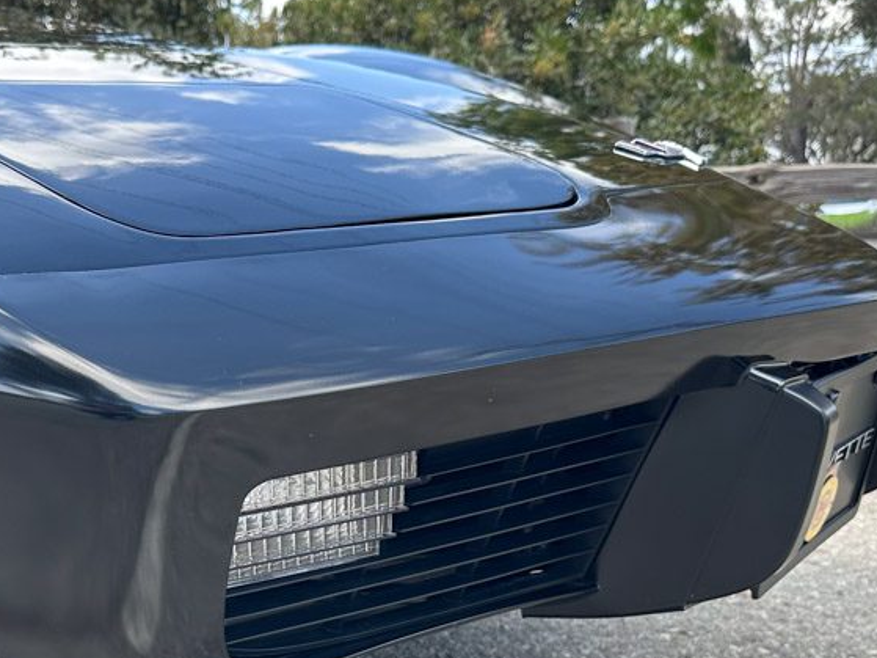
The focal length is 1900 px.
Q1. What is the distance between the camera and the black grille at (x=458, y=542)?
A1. 156cm.

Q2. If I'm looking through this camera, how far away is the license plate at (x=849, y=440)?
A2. 173cm.

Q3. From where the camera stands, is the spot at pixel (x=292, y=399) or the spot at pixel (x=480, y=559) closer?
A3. The spot at pixel (x=292, y=399).

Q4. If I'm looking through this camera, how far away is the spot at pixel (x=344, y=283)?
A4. 146cm.

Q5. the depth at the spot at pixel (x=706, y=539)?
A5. 161cm.

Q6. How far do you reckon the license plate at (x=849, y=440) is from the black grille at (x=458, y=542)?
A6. 42cm.

